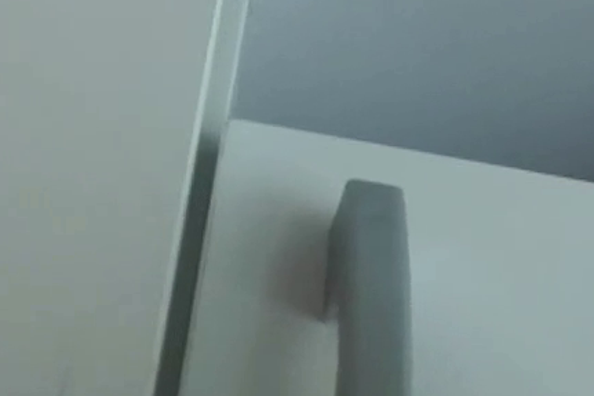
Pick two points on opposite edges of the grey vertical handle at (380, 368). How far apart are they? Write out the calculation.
True span ≈ 1.2 cm
Endpoints: (338, 369), (410, 368)
Apparent span = √((410 - 338)² + (369 - 368)²) = 72 px
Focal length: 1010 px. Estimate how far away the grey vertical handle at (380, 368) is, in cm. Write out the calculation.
Distance from the camera = focal length · true span / apparent span = 1010 · 1.2 / 72 = 16.8 cm
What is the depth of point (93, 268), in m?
0.20
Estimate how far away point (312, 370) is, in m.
0.20
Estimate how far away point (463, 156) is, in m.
0.38
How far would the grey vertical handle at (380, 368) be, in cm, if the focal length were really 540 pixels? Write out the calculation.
Distance from the camera = focal length · true span / apparent span = 540 · 1.2 / 72 = 9.0 cm
